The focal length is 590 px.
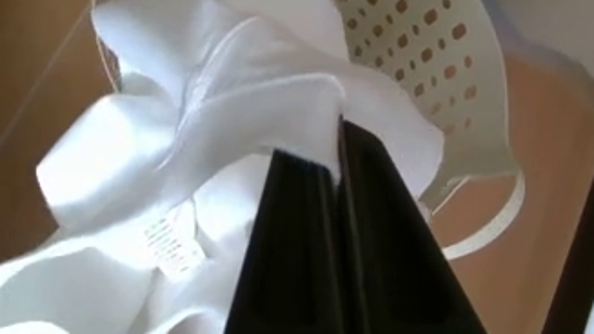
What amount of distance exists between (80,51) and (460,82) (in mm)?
524

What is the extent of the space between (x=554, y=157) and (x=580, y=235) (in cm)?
13.0

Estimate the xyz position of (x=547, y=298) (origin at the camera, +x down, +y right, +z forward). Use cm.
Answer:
(20.1, 38.2, 89.9)

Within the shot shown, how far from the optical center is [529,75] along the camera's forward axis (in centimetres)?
97.6

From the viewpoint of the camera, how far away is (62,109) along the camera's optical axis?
2.662ft

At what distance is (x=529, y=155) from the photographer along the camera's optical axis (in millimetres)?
944

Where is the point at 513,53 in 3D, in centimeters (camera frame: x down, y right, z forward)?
(-18.9, 36.0, 98.1)

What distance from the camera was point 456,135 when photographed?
0.672 metres

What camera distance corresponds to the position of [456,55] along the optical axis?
2.237 feet

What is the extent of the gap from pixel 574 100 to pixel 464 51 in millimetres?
411

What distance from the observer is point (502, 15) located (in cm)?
99.2

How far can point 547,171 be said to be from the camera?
943 millimetres

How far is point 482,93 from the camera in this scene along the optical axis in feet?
2.129

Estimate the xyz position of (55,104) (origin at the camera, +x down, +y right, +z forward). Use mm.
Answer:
(-87, -337, 811)

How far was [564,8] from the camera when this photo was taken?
91.7 cm
